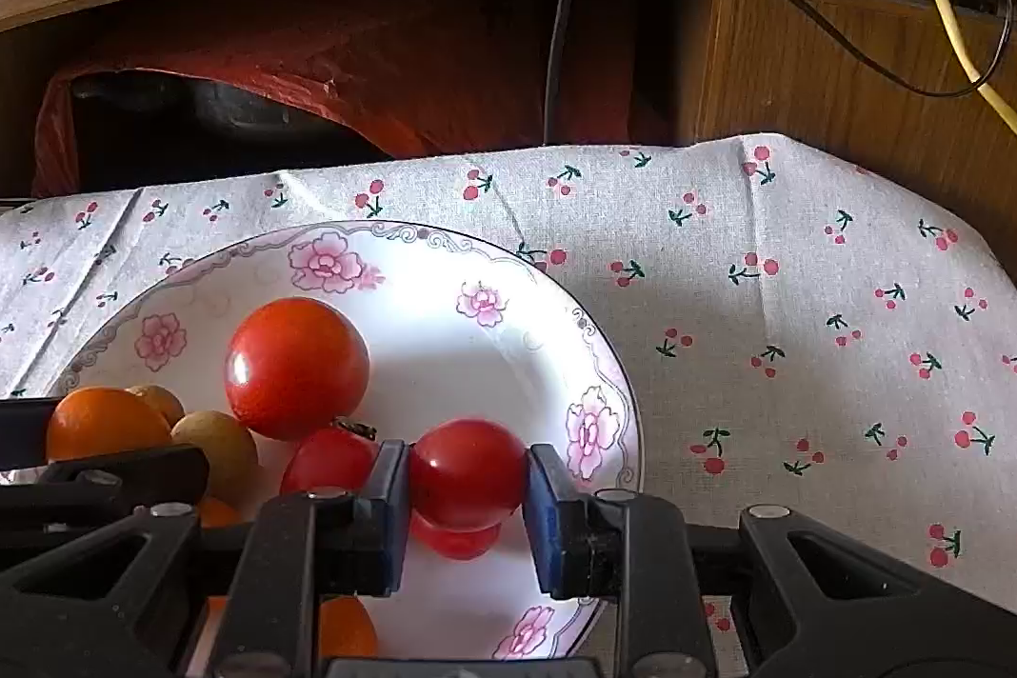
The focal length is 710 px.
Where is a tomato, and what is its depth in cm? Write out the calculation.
Pixel: (298, 363)
Edge pixels: (227, 399), (358, 334)
Apparent size = √((358 − 227)² + (399 − 334)²) = 146 px
Actual size ≈ 4.3 cm
Distance from the camera = focal length × actual size / apparent size = 710 × 4.3 / 146 = 20.9 cm
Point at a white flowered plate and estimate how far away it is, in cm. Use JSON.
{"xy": [462, 324], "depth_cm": 23.2}
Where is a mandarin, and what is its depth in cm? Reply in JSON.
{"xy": [91, 418], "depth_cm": 16.2}
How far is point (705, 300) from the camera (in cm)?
24.2
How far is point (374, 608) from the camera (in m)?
0.175
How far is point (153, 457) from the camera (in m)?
0.153
